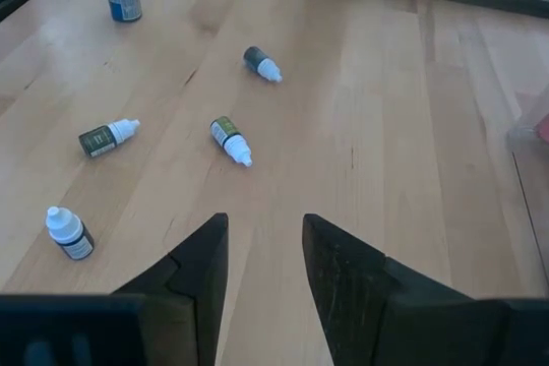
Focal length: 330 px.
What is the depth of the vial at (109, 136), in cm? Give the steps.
Physical span ~ 4.8 cm
Edge pixels: (82, 148), (139, 123)
Span in the image = sqrt((139 - 82)**2 + (148 - 123)**2) = 62 px
Depth = focal length * physical span / span in the image = 330 * 4.8 / 62 = 25.5 cm
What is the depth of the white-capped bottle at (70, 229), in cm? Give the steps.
Physical span ~ 1.7 cm
Edge pixels: (57, 242), (80, 221)
Span in the image = sqrt((80 - 57)**2 + (242 - 221)**2) = 31 px
Depth = focal length * physical span / span in the image = 330 * 1.7 / 31 = 18.1 cm
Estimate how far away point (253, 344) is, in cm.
19.1
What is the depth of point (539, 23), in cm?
43.3
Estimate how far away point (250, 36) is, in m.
0.373
